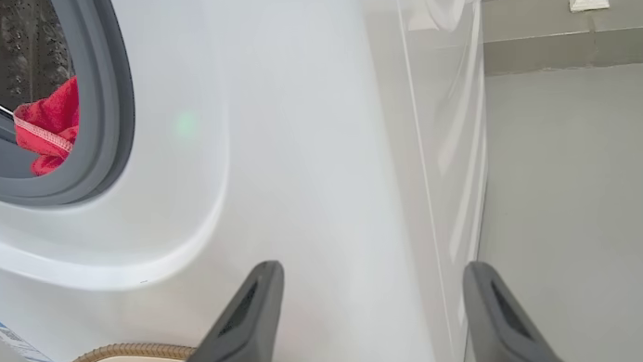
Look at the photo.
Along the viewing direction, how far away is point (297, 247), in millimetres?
around 276 millimetres

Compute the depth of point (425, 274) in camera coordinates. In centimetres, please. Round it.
around 28 centimetres

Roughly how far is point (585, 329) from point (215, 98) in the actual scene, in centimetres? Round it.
around 45 centimetres

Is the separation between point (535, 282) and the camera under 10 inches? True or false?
false

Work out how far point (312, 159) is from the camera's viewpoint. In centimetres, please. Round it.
around 22 centimetres

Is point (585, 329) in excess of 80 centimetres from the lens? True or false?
false

